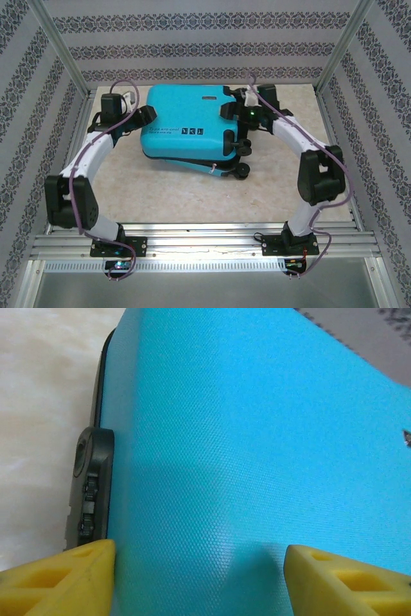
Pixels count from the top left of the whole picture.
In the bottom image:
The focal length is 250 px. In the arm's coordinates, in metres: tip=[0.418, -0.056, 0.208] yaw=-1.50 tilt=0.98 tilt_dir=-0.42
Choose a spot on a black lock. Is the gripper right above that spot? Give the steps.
Black lock: pixel (91, 488)
Where the gripper would land: (203, 556)
Error right in the image ≈ -0.037 m
Error up in the image ≈ 0.027 m
Image right, in the arm's axes = (cos(yaw), sin(yaw)) = (cos(-1.50), sin(-1.50)) = (0.071, -0.997)
Image up, in the arm's axes = (-sin(yaw), cos(yaw)) = (0.997, 0.071)
Move = error right · image right + error up · image up = -0.037 · (0.071, -0.997) + 0.027 · (0.997, 0.071) = (0.024, 0.039) m
New position = tip + move = (0.418, -0.056) + (0.024, 0.039) = (0.442, -0.017) m
Distance to move = √(0.024² + 0.039²) = 0.046 m
Lined up (within 0.02 m)? 0.046 ≥ 0.02, so no
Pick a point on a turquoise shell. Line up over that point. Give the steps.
Turquoise shell: pixel (244, 436)
Where the gripper would land: (203, 556)
Error right in the image ≈ 0.017 m
Error up in the image ≈ 0.051 m
Image right, in the arm's axes = (cos(yaw), sin(yaw)) = (cos(-1.50), sin(-1.50)) = (0.071, -0.997)
Image up, in the arm's axes = (-sin(yaw), cos(yaw)) = (0.997, 0.071)
Move = error right · image right + error up · image up = 0.017 · (0.071, -0.997) + 0.051 · (0.997, 0.071) = (0.052, -0.013) m
New position = tip + move = (0.418, -0.056) + (0.052, -0.013) = (0.470, -0.069) m
Distance to move = √(0.052² + (-0.013)²) = 0.054 m
Already lined up (within 0.02 m)? 0.054 ≥ 0.02, so no
